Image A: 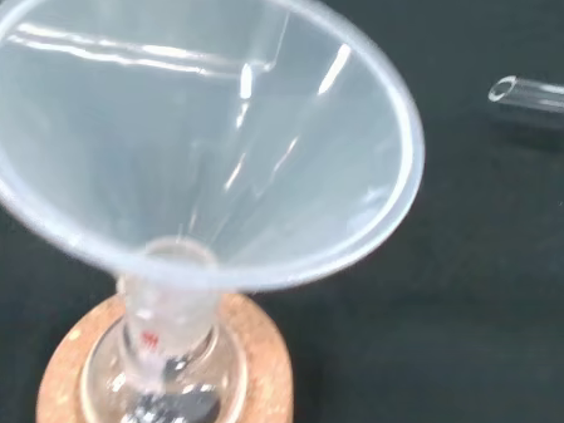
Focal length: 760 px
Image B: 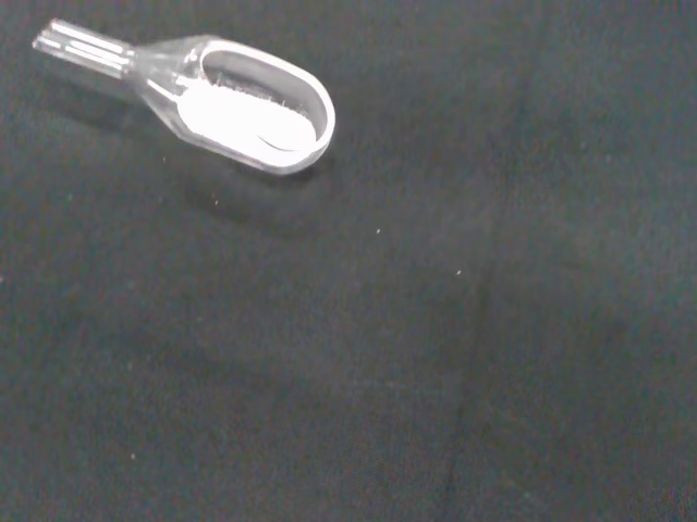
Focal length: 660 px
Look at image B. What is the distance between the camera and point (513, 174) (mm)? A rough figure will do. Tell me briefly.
About 237 mm from the camera.
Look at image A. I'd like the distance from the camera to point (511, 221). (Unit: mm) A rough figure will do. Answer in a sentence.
Its depth is about 315 mm.
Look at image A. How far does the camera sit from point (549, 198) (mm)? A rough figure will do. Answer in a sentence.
It's 321 mm away.
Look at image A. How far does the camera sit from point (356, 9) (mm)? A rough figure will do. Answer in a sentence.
Its depth is about 389 mm.
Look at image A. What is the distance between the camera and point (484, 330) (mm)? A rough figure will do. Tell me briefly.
Roughly 287 mm.
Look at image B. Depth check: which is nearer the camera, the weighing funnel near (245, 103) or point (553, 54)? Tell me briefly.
The weighing funnel near (245, 103), I think.
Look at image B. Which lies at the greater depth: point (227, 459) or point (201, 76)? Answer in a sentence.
The more distant is point (201, 76).
